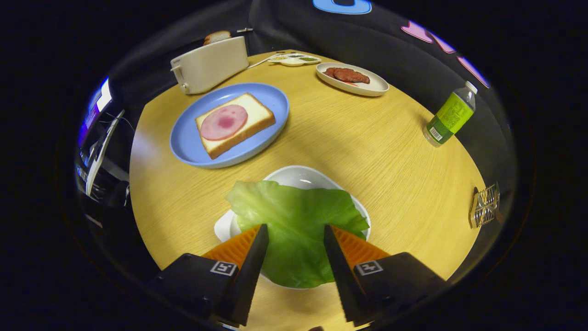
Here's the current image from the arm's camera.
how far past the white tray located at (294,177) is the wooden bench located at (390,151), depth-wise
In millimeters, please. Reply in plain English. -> The camera's distance to the wooden bench located at (390,151) is greater than its distance to the white tray located at (294,177) by 36 mm.
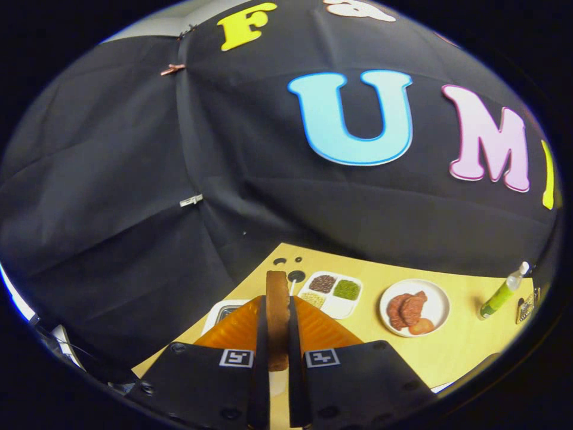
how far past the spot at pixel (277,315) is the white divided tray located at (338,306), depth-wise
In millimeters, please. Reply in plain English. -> The camera's distance to the white divided tray located at (338,306) is greater than its distance to the spot at pixel (277,315) by 315 mm.
